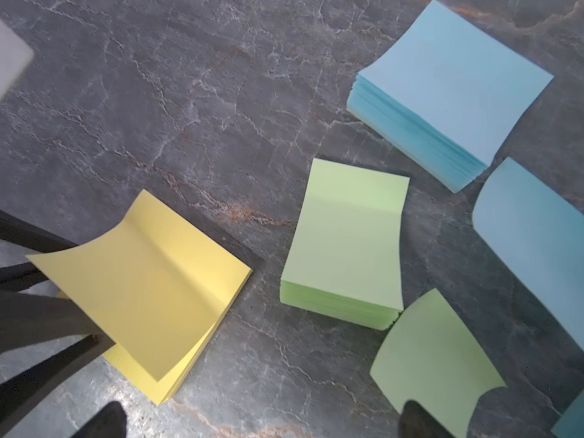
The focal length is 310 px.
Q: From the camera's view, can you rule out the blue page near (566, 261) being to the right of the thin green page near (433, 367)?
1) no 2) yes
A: 1
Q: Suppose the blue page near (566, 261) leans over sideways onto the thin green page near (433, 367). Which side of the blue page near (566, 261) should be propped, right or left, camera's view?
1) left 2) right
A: 1
